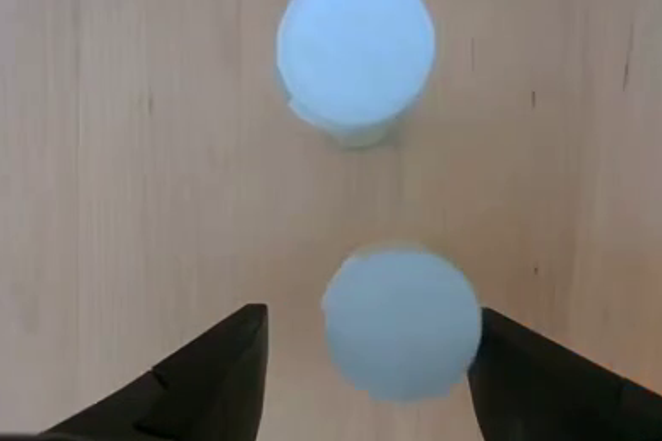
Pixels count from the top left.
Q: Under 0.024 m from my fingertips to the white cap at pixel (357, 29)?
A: No
